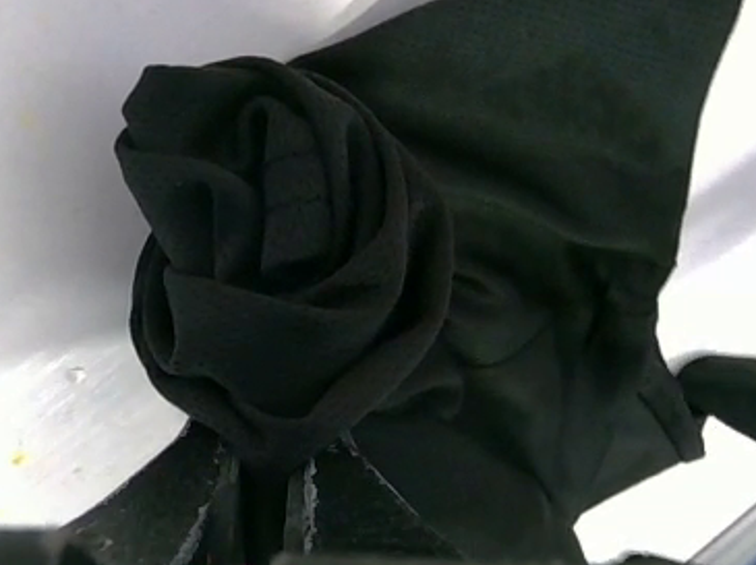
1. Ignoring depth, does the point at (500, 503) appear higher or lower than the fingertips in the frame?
The point at (500, 503) is lower in the frame.
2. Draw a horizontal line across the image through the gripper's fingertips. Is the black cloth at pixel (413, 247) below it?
No.
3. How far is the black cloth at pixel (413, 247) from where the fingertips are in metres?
The fingertips are 0.042 m from the black cloth at pixel (413, 247).
